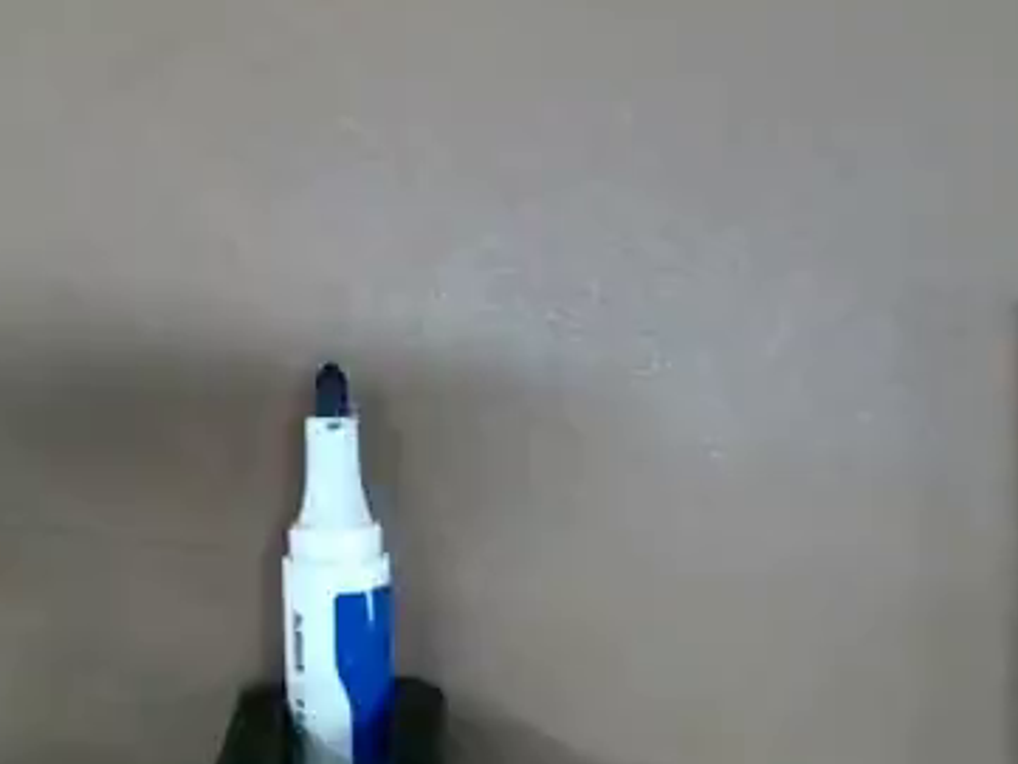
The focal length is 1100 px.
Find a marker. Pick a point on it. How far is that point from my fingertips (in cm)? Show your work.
Where the fingertips would meet: pixel (349, 737), depth ~ 15.6 cm
Marker: pixel (334, 576), depth ~ 14.2 cm
Forward = object depth - fingertip depth = 14.2 - 15.6 = -1.4 cm
Right of the fingertips ~ -0.1 cm
Down from the fingertips ~ -2.6 cm
Total distance = sqrt(forward**2 + right**2 + down**2) = sqrt((-1.4)**2 + (-0.1)**2 + (-2.6)**2) = 3.0 cm
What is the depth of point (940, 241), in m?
0.161
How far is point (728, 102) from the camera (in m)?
0.161
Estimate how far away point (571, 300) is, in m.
0.159
